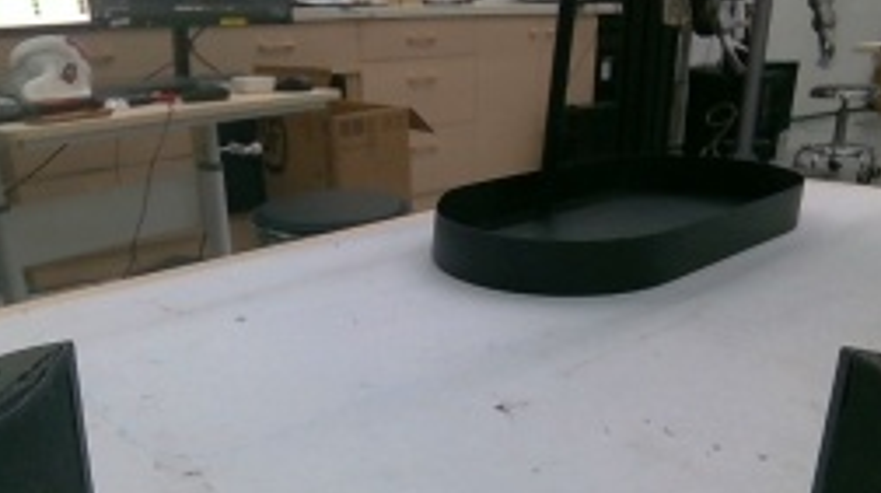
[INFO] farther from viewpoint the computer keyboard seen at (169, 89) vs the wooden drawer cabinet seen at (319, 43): the wooden drawer cabinet
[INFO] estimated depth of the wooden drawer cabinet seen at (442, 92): 2968 mm
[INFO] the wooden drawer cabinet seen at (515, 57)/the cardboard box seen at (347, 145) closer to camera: the cardboard box
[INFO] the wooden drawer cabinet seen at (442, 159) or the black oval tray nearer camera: the black oval tray
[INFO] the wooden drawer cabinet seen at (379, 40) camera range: 2731 mm
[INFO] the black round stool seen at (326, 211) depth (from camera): 1415 mm
